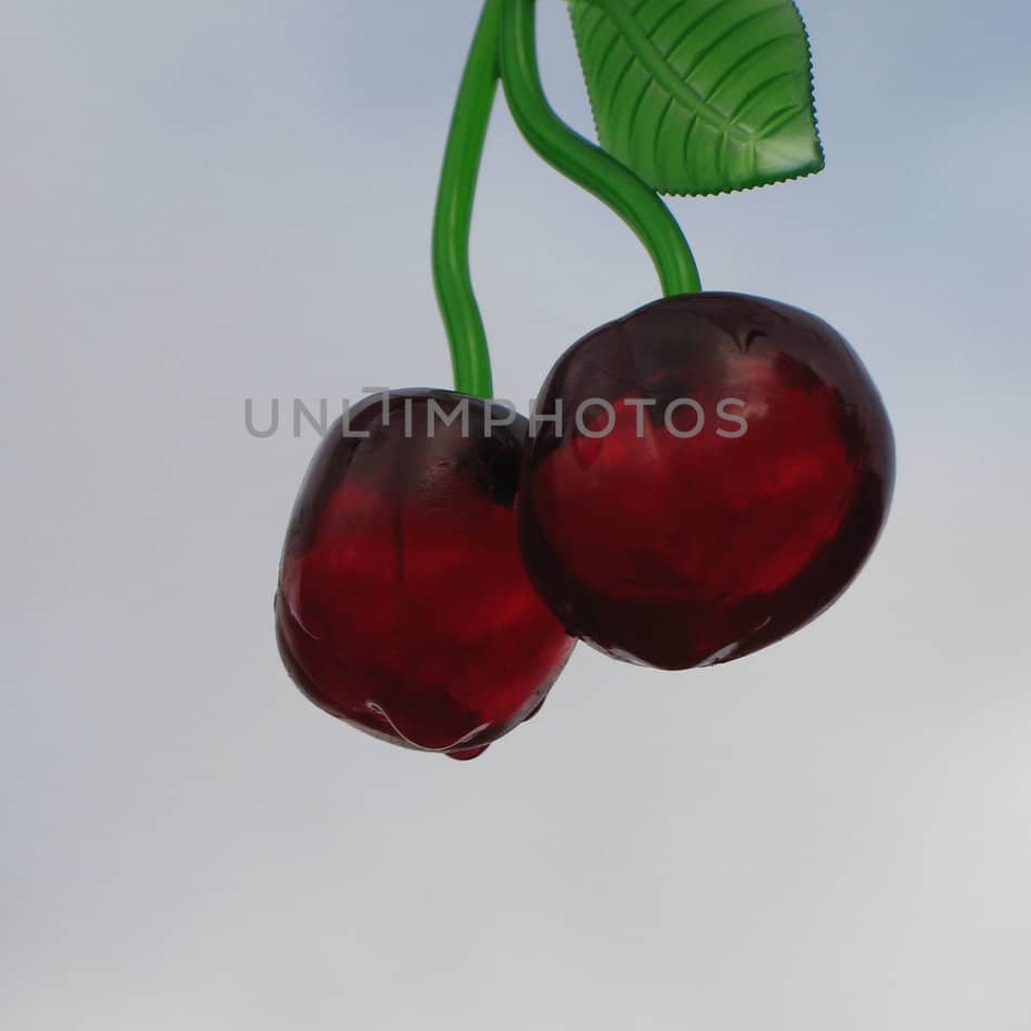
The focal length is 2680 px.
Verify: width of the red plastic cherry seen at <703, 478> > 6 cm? No.
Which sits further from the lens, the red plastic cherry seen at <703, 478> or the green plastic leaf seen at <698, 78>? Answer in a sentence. Of the green plastic leaf seen at <698, 78> and the red plastic cherry seen at <703, 478>, the more remote from the camera is the green plastic leaf.
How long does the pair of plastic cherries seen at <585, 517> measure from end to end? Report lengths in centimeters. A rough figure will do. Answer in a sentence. The estimate for the length of the pair of plastic cherries seen at <585, 517> is 5 cm.
